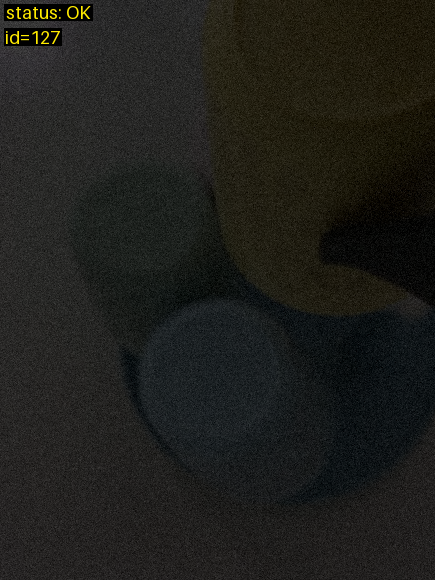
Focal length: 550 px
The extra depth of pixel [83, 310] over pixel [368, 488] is 5.1 cm.
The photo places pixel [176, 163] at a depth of 38.7 cm.
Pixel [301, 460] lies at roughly 22.6 cm from the camera.
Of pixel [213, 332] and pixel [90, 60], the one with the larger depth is pixel [90, 60].
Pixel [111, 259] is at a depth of 20.7 cm.
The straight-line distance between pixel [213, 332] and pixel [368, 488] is 17.3 cm.
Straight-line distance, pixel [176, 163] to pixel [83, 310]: 12.1 cm.
